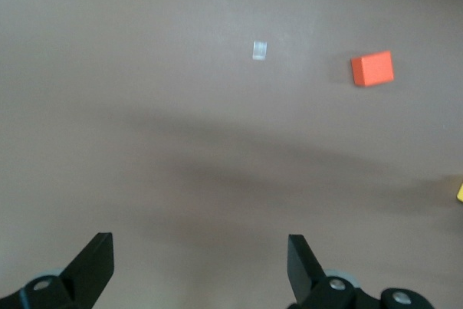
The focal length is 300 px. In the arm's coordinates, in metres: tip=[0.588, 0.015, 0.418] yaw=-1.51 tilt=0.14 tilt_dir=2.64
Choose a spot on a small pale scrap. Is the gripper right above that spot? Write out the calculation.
Small pale scrap: pixel (259, 46)
Spot straight below the gripper: (231, 114)
Error right in the picture ≈ 0.054 m
Error up in the picture ≈ 0.128 m
Picture right, in the arm's axes = (cos(yaw), sin(yaw)) = (cos(-1.51), sin(-1.51)) = (0.061, -0.998)
Picture up, in the arm's axes = (-sin(yaw), cos(yaw)) = (0.998, 0.061)
Move = error right × picture right + error up × picture up = 0.054 × (0.061, -0.998) + 0.128 × (0.998, 0.061) = (0.131, -0.046) m
New position = tip + move = (0.588, 0.015) + (0.131, -0.046) = (0.719, -0.031) m
Length of the move = √(0.131² + (-0.046)²) = 0.139 m
Lined up (within 0.02 m)? 0.139 ≥ 0.02, so no
